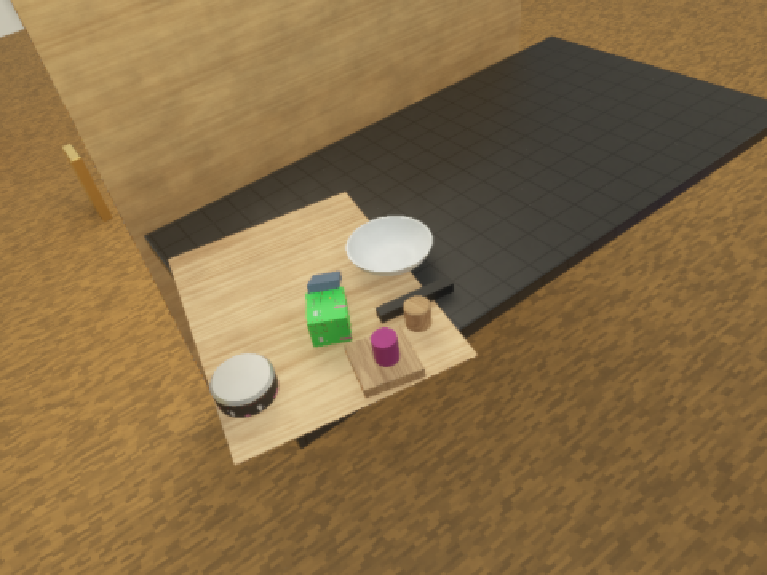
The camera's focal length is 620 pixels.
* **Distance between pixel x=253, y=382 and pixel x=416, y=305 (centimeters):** 24
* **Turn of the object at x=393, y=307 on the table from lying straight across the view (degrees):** 27
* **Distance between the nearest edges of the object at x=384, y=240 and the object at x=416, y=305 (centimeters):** 6
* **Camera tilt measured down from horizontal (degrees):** 43
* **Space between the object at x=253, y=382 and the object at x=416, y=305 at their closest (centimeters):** 19
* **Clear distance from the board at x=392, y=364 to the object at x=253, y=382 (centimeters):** 10
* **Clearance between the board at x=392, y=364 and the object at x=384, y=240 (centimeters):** 9
